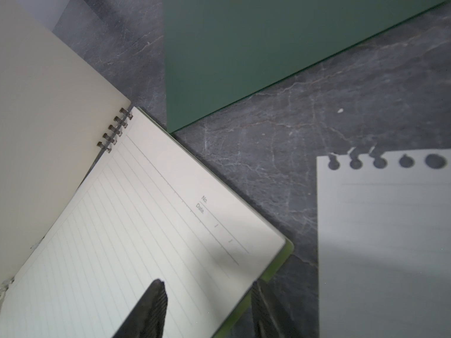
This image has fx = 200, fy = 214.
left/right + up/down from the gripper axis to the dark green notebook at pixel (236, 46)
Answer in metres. Right by 0.02 m / up by 0.11 m.
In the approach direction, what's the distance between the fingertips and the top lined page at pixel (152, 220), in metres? 0.05 m.
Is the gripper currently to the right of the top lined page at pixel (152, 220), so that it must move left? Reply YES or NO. YES.
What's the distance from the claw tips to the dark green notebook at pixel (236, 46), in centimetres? 17 cm.
